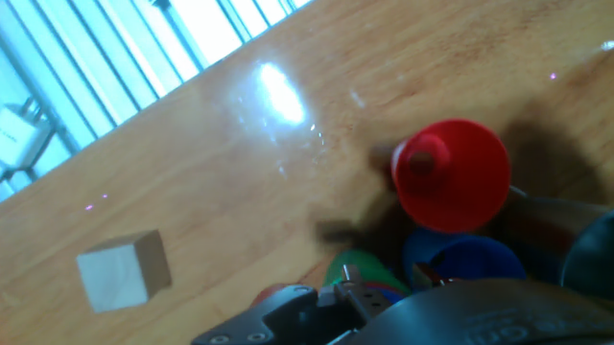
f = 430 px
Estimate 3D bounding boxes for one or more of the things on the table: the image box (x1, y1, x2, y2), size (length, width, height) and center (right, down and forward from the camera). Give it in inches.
1. white wooden block: [77, 230, 171, 312]; [2.1, 2.0, 2.1]; [-5.9, 3.1, 14.6] in

